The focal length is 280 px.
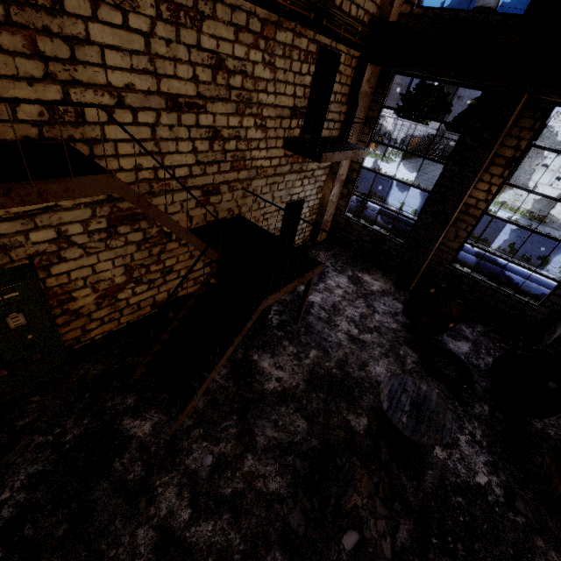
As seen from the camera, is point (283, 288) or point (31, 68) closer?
point (31, 68)

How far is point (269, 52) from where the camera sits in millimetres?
6250

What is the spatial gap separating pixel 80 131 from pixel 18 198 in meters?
1.92

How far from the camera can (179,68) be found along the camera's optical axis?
5.02 metres

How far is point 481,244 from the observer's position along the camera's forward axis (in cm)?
1766

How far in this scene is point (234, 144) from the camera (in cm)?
680

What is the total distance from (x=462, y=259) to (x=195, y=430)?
42.0 ft

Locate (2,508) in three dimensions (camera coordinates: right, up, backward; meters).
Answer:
(-4.05, -3.32, -4.08)

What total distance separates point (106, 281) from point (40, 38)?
405cm

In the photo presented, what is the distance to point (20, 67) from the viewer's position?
11.8 ft

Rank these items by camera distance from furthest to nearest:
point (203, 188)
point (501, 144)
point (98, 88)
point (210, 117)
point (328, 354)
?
point (501, 144)
point (328, 354)
point (203, 188)
point (210, 117)
point (98, 88)

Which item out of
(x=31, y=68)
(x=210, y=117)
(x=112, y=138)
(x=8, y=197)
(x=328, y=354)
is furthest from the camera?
(x=328, y=354)

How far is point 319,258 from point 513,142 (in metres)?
6.76

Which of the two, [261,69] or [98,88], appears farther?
[261,69]

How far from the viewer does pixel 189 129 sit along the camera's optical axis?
18.9ft

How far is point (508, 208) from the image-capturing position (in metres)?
26.4

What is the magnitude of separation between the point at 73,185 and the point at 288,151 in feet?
19.6

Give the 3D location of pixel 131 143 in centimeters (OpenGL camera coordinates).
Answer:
(-268, 247, -505)

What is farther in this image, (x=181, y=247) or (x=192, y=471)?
(x=181, y=247)

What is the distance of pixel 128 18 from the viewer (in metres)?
4.15

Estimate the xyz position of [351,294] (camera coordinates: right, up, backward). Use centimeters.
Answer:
(255, -52, -1001)

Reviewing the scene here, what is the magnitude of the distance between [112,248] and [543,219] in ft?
112

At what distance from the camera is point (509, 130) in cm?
790
